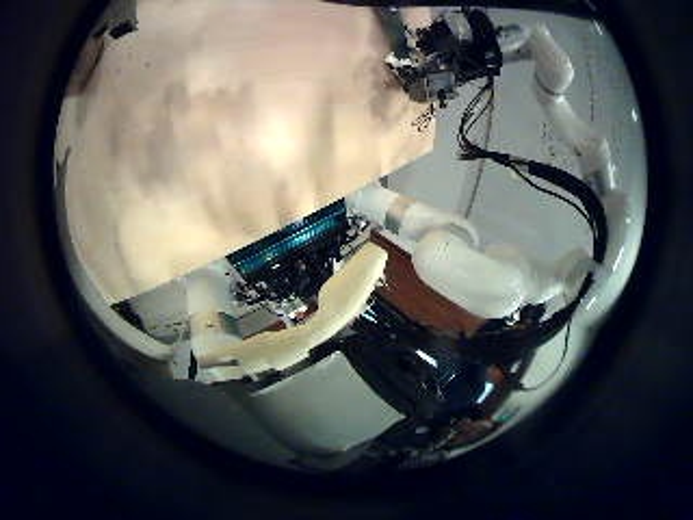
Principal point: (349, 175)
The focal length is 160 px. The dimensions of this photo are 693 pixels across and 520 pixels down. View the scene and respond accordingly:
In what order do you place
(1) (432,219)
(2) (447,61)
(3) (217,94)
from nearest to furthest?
(3) (217,94)
(2) (447,61)
(1) (432,219)

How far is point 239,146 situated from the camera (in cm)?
21.1

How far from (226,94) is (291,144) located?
0.127 m

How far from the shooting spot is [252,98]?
0.201 meters

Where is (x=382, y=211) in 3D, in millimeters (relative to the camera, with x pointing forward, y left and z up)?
(395, -81, -88)

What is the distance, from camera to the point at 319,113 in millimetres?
278

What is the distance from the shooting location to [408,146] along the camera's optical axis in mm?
498

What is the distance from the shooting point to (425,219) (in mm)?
327

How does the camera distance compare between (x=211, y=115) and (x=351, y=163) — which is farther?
(x=351, y=163)

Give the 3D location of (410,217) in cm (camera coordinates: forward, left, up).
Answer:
(34.8, -13.7, -9.4)

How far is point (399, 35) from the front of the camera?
1.073 feet

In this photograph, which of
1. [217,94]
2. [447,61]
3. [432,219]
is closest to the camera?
[217,94]

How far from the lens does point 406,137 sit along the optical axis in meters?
0.474

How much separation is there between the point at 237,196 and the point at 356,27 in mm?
382

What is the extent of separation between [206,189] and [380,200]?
1.190 ft

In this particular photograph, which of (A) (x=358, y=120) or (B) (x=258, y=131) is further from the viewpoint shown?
(A) (x=358, y=120)

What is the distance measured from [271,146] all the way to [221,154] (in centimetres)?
7.7

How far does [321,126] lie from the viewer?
289 mm

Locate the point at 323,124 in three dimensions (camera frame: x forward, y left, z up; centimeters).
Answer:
(29.0, 4.6, 9.3)

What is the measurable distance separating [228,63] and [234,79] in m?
0.025

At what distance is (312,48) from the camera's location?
22.6cm

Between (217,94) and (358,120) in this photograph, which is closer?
(217,94)

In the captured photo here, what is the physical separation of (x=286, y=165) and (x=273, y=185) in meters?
0.040
